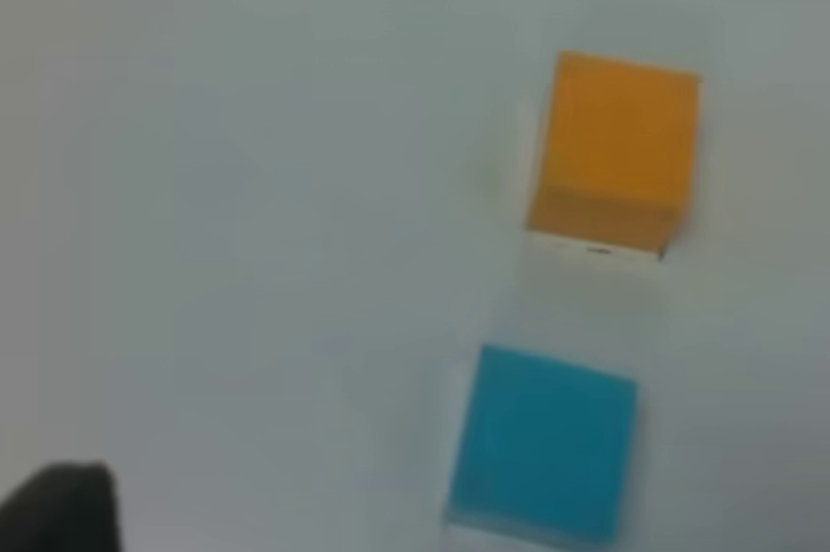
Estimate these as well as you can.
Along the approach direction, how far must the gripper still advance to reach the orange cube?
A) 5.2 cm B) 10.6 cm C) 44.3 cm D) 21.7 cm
D
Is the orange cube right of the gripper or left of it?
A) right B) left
A
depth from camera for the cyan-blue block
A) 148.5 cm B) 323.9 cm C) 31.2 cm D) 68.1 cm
C
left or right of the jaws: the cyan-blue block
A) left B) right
B
